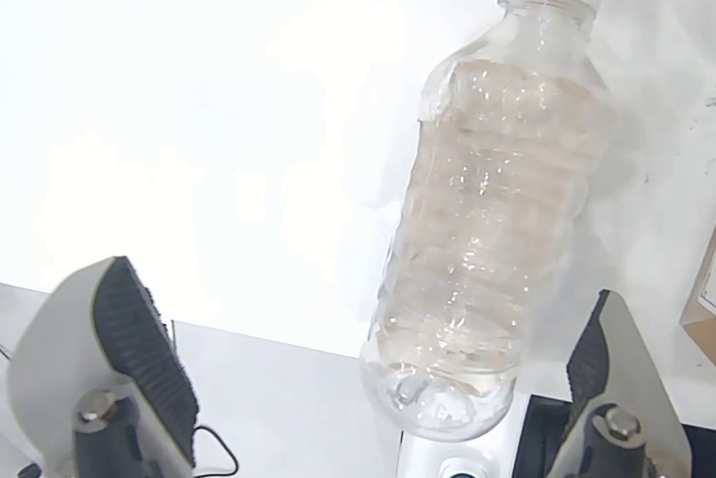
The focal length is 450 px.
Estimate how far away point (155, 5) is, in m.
0.204
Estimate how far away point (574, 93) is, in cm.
13.6
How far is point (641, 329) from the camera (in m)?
0.209
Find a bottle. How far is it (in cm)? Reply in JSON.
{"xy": [519, 112], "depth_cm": 13.8}
